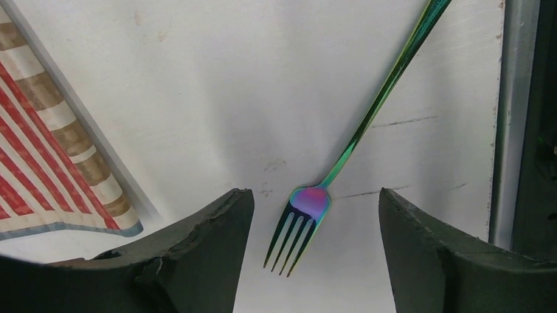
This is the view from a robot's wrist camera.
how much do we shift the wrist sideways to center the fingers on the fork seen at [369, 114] right by 26 mm
